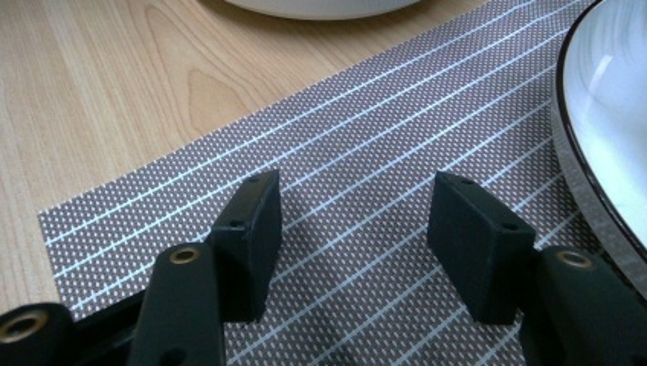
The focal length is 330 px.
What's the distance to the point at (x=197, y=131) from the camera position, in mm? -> Close to 131 mm.
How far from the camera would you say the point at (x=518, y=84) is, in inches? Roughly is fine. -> Approximately 6 in.
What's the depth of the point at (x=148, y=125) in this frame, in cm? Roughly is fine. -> It's about 13 cm away.
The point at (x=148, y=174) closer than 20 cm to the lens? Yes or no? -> Yes
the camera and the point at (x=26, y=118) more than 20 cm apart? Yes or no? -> No
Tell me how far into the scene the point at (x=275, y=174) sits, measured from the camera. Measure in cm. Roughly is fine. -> Somewhere near 9 cm.
